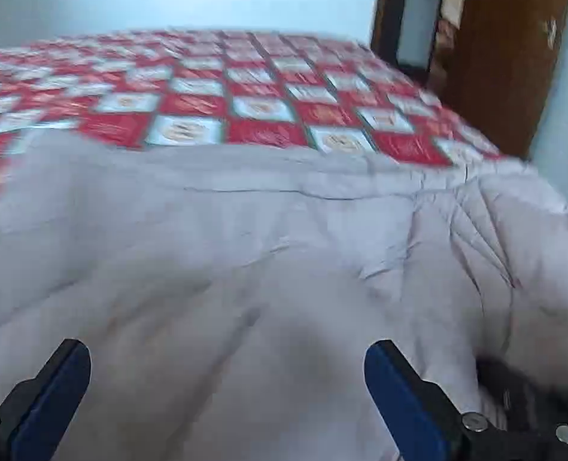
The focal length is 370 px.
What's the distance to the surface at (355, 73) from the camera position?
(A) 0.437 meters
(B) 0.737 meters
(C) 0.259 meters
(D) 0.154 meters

B

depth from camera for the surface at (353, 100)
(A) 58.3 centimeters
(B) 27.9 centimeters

A

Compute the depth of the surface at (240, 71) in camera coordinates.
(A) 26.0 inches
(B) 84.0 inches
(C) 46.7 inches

A

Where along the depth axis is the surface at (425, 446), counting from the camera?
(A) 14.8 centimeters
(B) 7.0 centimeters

B

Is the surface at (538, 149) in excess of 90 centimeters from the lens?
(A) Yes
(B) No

A

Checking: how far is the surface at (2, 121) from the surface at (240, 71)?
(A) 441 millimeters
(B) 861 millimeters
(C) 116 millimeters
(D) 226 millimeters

A

